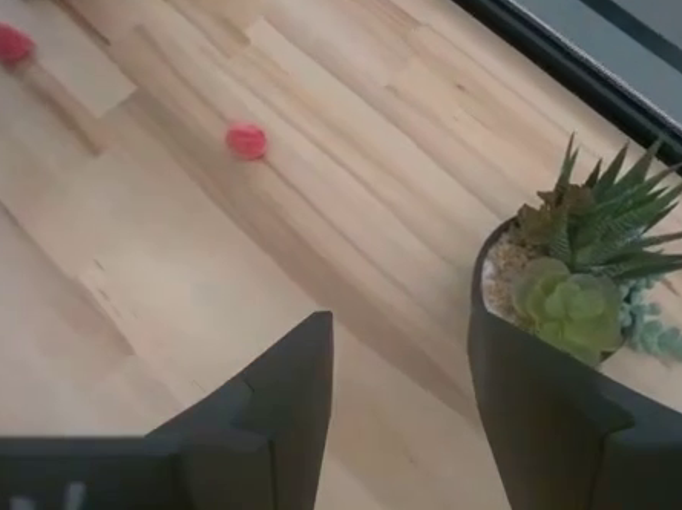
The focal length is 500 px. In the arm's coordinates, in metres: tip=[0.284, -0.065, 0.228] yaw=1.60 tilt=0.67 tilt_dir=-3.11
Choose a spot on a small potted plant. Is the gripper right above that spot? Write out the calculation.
Small potted plant: pixel (573, 261)
Where the gripper would land: (378, 376)
Offset right in the image ~ 0.112 m
Offset up in the image ~ 0.062 m
Image right, in the arm's axes = (cos(yaw), sin(yaw)) = (cos(1.60), sin(1.60)) = (-0.029, 1.000)
Image up, in the arm's axes = (-sin(yaw), cos(yaw)) = (-1.000, -0.029)
Move = offset right * image right + offset up * image up = 0.112 * (-0.029, 1.000) + 0.062 * (-1.000, -0.029) = (-0.065, 0.110) m
Goal = tip + move = (0.284, -0.065) + (-0.065, 0.110) = (0.219, 0.045) m
Length of the move = sqrt((-0.065)**2 + 0.110**2) = 0.128 m
Lined up (within 0.02 m)? 0.128 >= 0.02, so no
